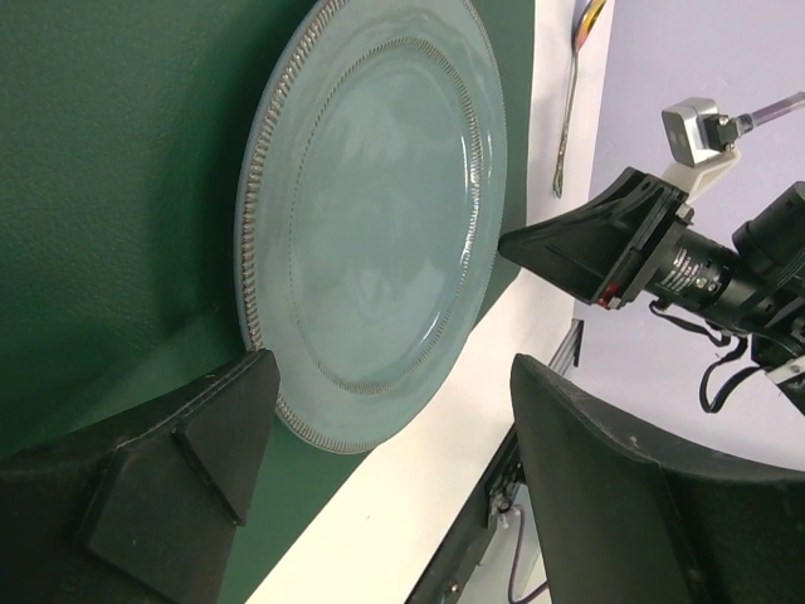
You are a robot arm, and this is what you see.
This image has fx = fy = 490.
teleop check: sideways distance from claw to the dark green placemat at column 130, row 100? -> Lining my fingers up with the dark green placemat at column 130, row 100 takes a sideways move of 7.0 cm to the left.
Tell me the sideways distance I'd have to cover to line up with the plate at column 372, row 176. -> The left/right gap between the gripper fingers and the plate measures 1.2 cm to the left.
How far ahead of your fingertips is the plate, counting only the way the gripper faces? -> The forward offset of the plate from the gripper's fingertips along the tool axis is 10.2 cm.
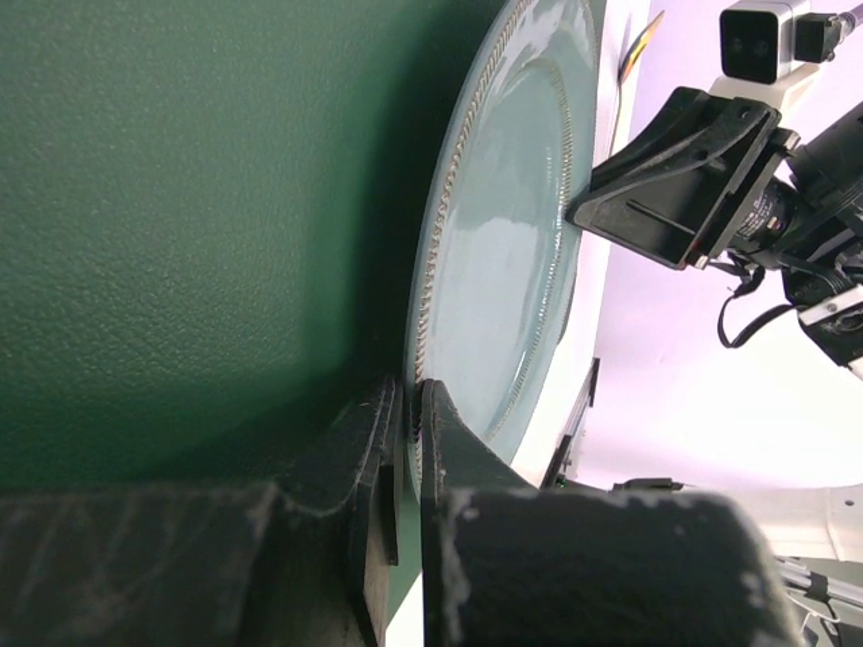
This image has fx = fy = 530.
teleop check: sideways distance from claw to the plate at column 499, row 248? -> Lining my fingers up with the plate takes a sideways move of 3.0 cm to the right.
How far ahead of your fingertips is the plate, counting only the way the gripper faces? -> The forward offset of the plate from the gripper's fingertips along the tool axis is 9.0 cm.
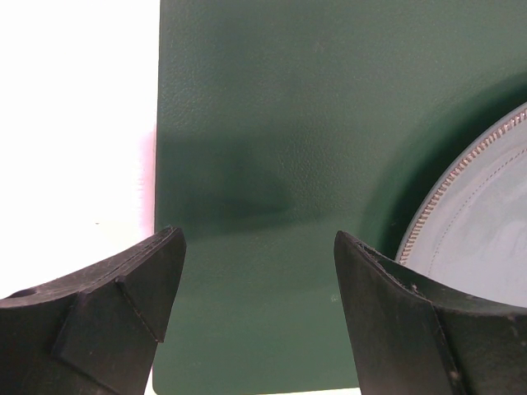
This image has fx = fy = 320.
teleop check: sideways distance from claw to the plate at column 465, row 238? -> Lining my fingers up with the plate takes a sideways move of 12.0 cm to the right.
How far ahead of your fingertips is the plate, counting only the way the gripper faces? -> The forward offset of the plate from the gripper's fingertips along the tool axis is 2.0 cm.
